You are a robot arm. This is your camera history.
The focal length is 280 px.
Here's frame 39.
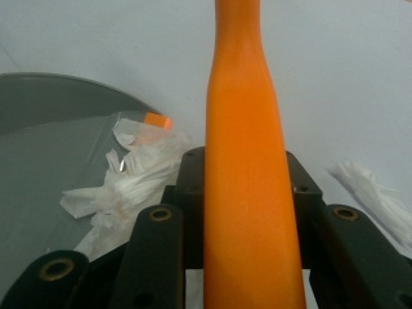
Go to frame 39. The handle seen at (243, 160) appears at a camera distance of 7.9 centimetres.
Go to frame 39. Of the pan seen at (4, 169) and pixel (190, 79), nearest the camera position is the pan seen at (4, 169).
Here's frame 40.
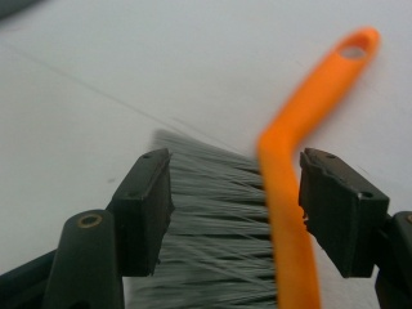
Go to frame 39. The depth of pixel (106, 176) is 16.5 centimetres.
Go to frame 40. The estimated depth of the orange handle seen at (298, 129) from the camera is 15.9 centimetres.
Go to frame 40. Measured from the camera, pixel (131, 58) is 21.7 centimetres away.
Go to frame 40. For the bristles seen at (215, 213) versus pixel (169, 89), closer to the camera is the bristles seen at (215, 213).
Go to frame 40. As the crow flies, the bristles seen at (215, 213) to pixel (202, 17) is 17.2 centimetres.
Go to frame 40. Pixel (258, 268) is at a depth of 11.1 centimetres.
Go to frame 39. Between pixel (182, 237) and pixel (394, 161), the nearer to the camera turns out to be pixel (182, 237).
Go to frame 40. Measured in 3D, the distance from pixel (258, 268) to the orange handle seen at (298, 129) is 8.3 centimetres.
